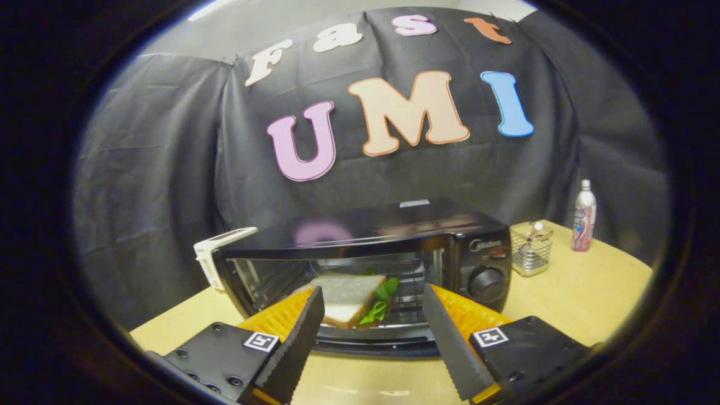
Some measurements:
Which one is closer to the lens, the spot at (250, 121) or the spot at (493, 129), in this image?

the spot at (493, 129)

Along the viewing direction, how far away is the spot at (309, 156)? Use inches.

28.4 inches

Give the depth of the spot at (383, 187) relative to the camera. Use inches.

26.0 inches

The spot at (285, 291) is how far from the camera? Use inches.

11.6 inches

Checking: how far is the spot at (242, 168) from my camera right now? Use inches.

31.7 inches

Camera-to-spot at (347, 328) range? Use inches.

6.8 inches

